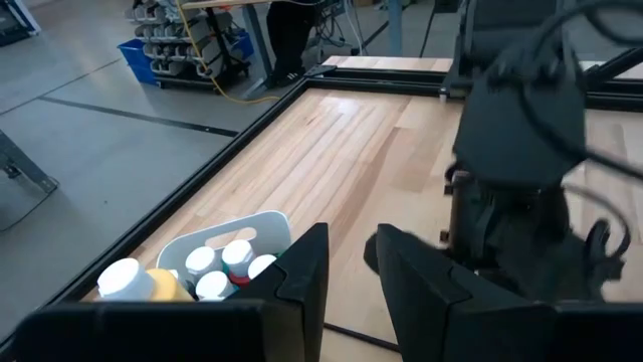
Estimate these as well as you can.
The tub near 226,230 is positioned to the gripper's left.
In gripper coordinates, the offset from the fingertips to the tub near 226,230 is 4.6 inches left, 4.5 inches down and 8.6 inches forward.
